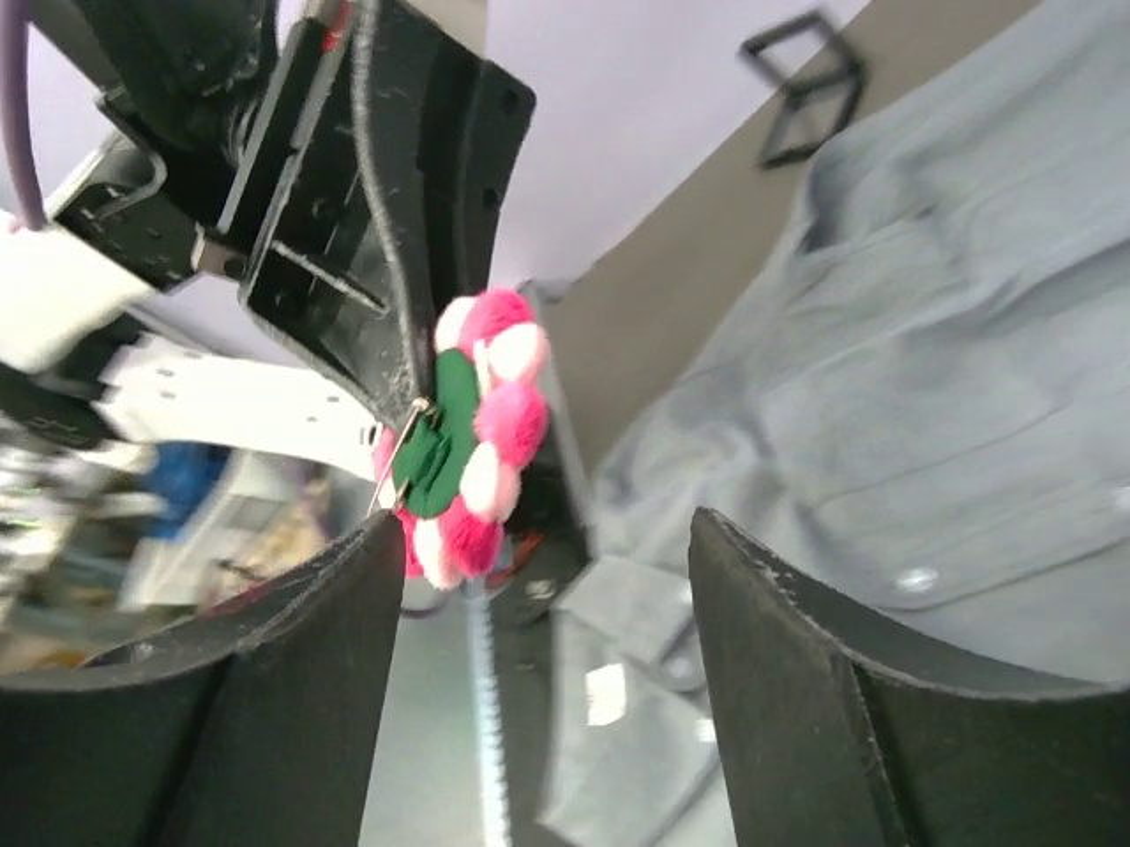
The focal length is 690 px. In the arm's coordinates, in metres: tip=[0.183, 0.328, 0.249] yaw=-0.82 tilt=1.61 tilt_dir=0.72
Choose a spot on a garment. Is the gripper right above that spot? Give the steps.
Garment: pixel (904, 410)
Where the gripper would land: (547, 523)
Offset right in the image ≈ 0.050 m
Offset up in the image ≈ 0.163 m
Image right, in the arm's axes = (cos(yaw), sin(yaw)) = (cos(-0.82), sin(-0.82)) = (0.682, -0.731)
Image up, in the arm's axes = (-sin(yaw), cos(yaw)) = (0.731, 0.682)
Move = offset right * image right + offset up * image up = 0.050 * (0.682, -0.731) + 0.163 * (0.731, 0.682) = (0.153, 0.075) m
New position = tip + move = (0.183, 0.328) + (0.153, 0.075) = (0.336, 0.403) m
Distance to move = sqrt(0.153^2 + 0.075^2) = 0.170 m
Lined up (within 0.02 m)? 0.170 >= 0.02, so no
